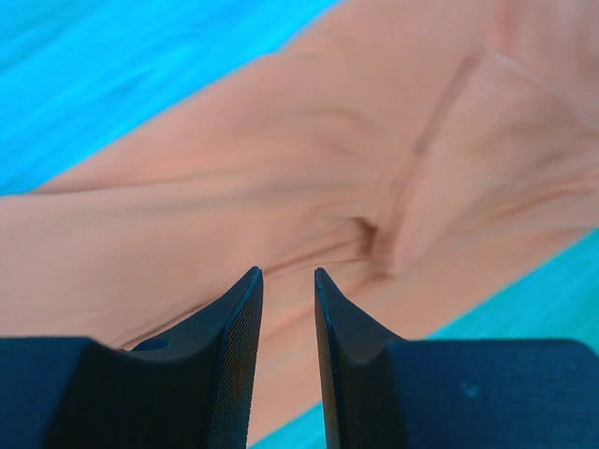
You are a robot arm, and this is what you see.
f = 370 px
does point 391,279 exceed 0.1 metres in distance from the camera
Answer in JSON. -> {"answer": true}
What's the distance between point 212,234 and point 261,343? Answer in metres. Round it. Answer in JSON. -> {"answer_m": 0.08}
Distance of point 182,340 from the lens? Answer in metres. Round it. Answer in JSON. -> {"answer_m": 0.08}
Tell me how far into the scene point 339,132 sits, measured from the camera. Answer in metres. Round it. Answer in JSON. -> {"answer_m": 0.23}
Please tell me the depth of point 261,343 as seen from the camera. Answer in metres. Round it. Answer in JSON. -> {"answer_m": 0.24}
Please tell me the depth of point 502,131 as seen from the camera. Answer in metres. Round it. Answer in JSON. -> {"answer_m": 0.25}
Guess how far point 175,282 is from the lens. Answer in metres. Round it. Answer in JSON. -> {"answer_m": 0.22}
